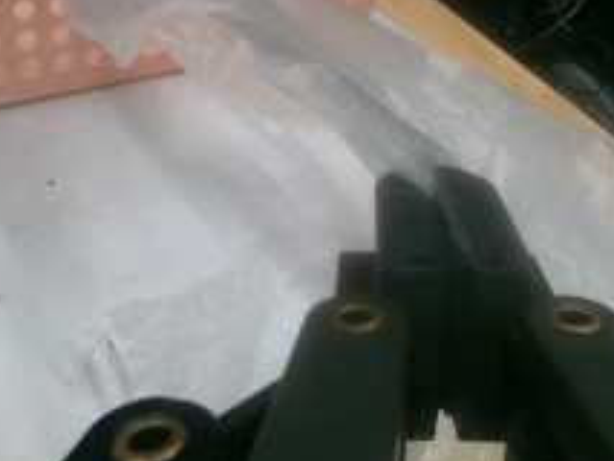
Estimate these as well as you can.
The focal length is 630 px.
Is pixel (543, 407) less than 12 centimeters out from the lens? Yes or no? yes
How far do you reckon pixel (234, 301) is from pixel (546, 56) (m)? Just about 1.788 meters.
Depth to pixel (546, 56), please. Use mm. 1795 millimeters, roughly.
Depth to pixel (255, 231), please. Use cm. I'd estimate 29.5 centimeters.
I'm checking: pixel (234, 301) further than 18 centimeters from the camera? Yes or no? yes
